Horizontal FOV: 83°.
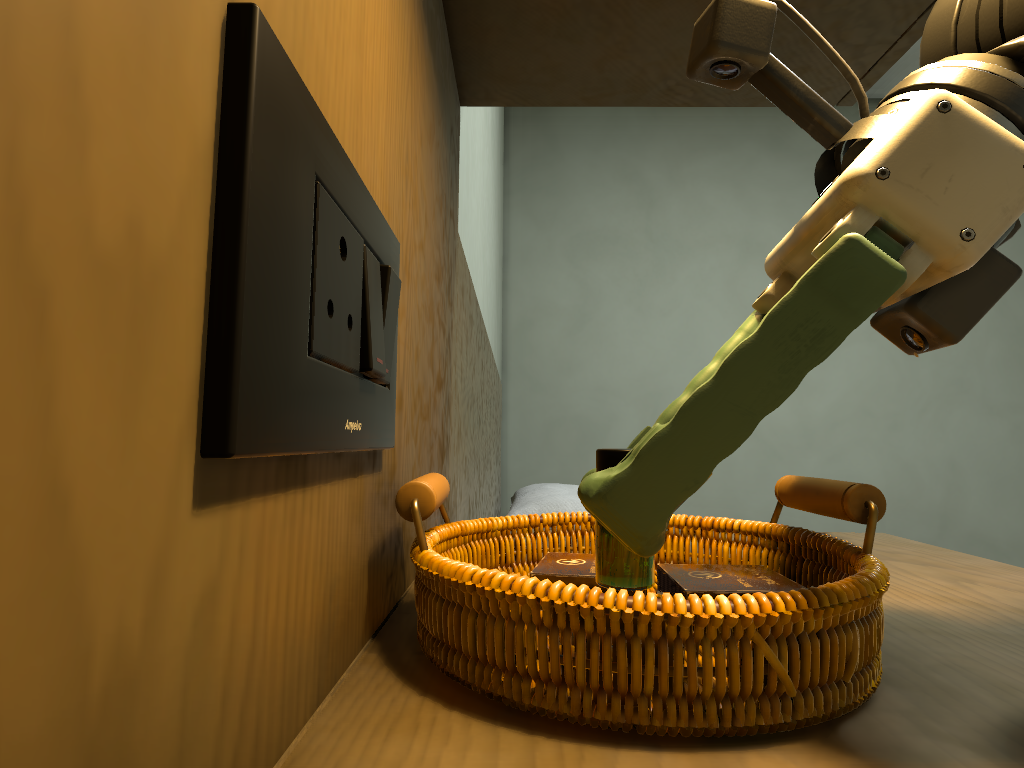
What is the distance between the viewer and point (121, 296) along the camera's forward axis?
0.092 meters

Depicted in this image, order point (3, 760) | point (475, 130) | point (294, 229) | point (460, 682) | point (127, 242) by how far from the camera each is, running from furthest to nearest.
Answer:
point (475, 130) > point (460, 682) > point (294, 229) > point (127, 242) > point (3, 760)

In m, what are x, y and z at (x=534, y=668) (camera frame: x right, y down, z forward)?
(0.007, 0.088, 0.180)

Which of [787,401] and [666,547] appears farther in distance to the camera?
[787,401]

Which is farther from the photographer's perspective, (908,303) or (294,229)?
(908,303)

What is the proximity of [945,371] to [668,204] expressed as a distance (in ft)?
5.023

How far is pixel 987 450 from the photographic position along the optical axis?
8.884ft

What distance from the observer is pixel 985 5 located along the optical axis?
0.714 feet

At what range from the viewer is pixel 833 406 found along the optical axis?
273.5 cm

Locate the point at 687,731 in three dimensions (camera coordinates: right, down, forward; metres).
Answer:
(0.050, 0.100, 0.166)

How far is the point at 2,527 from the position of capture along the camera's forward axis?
7.1cm

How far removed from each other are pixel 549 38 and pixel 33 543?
1.792 ft

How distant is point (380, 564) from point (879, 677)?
0.658 ft

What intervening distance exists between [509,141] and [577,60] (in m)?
2.517

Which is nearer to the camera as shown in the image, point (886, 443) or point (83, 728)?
point (83, 728)

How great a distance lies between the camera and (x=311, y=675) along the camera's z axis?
0.584 ft

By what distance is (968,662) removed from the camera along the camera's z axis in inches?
8.99

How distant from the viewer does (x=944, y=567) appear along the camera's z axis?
1.328 feet

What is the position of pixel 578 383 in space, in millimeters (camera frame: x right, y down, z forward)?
(317, -2, 2759)

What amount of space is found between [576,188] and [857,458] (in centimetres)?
185.3

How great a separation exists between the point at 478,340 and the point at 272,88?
2.555 ft

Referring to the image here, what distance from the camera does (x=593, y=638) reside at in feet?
0.565

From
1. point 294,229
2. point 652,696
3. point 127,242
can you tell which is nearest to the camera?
point 127,242
